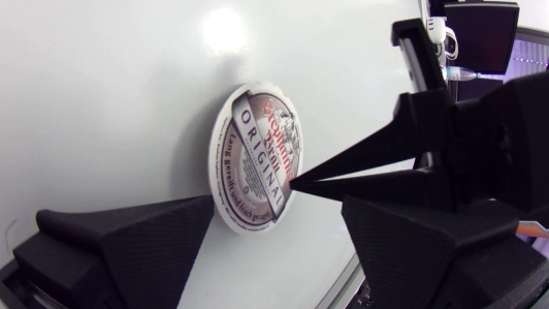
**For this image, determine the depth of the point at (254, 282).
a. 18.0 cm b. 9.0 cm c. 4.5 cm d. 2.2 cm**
a. 18.0 cm

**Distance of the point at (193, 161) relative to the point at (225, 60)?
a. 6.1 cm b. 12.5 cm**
a. 6.1 cm

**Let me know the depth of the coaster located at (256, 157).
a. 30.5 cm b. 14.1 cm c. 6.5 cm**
b. 14.1 cm

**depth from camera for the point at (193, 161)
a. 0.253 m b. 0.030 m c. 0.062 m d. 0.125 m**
d. 0.125 m

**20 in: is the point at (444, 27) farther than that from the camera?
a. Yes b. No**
a. Yes

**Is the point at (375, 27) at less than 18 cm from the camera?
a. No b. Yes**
a. No

